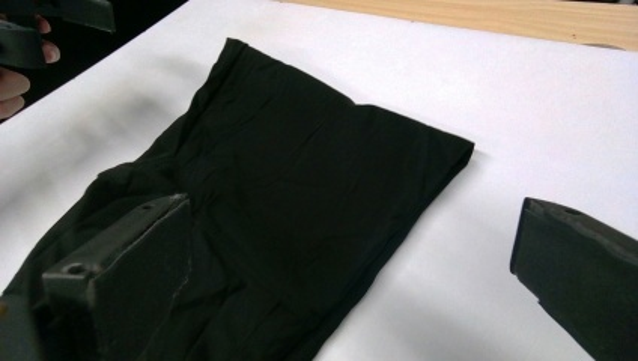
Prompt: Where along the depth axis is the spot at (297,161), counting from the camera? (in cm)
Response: approx. 23.2 centimeters

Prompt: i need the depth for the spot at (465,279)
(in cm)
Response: approx. 15.8 centimeters

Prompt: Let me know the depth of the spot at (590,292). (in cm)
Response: approx. 6.3 centimeters

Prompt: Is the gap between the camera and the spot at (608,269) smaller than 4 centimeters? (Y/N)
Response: N

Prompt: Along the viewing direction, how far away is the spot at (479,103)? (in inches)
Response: approx. 9.0 inches

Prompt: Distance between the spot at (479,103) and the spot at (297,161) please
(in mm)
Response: approx. 134 millimeters

